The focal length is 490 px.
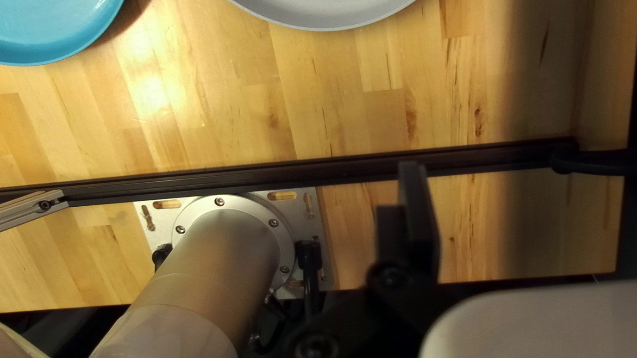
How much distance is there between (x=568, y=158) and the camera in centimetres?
39.5

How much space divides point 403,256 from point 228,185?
391mm

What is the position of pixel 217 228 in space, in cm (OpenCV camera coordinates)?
(-8.9, 4.4, 44.5)

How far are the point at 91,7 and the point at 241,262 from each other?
247 mm

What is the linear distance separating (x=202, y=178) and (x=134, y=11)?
15.7 centimetres

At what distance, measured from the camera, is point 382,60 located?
414mm

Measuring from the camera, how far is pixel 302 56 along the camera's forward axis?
0.42 metres

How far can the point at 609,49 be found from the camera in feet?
1.25

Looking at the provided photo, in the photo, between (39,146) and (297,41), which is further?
(39,146)

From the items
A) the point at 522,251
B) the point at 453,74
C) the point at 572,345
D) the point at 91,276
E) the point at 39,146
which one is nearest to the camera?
the point at 572,345

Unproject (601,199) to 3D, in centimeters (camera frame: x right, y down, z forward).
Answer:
(26.3, 1.9, 43.6)

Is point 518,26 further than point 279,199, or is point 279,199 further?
point 279,199

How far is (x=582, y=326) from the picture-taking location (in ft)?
0.22

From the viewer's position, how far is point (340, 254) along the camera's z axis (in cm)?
50.7

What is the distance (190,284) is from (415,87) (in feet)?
0.80

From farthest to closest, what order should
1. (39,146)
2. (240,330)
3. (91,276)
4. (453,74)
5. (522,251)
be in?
(91,276) > (39,146) > (522,251) > (453,74) > (240,330)

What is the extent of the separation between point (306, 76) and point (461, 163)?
0.16m

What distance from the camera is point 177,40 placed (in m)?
0.44

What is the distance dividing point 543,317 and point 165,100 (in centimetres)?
43.7

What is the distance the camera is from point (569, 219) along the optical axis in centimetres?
44.9

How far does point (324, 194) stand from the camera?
0.48 metres

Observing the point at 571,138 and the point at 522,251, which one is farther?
the point at 522,251

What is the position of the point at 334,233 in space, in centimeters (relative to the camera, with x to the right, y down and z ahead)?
(1.7, 5.6, 49.7)
